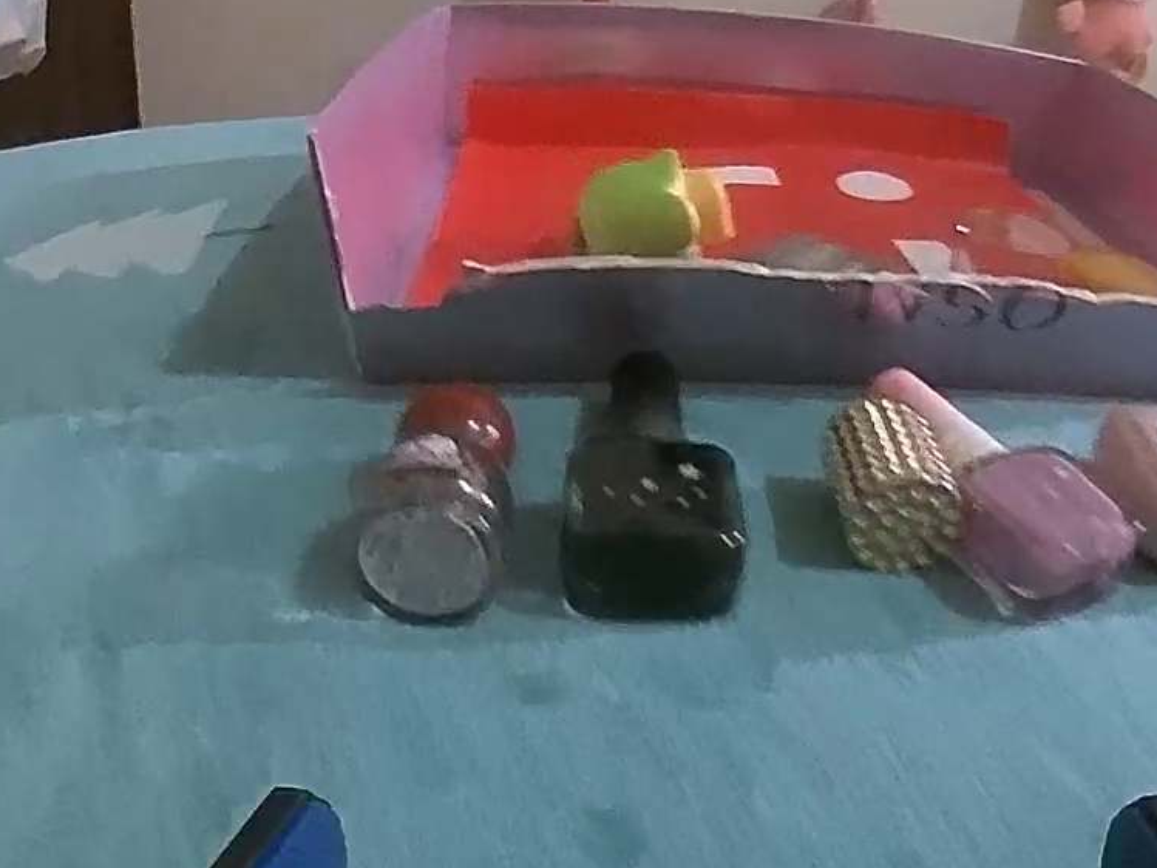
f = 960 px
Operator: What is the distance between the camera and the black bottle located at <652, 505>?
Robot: 17.7 cm
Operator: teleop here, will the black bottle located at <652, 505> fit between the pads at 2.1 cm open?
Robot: No
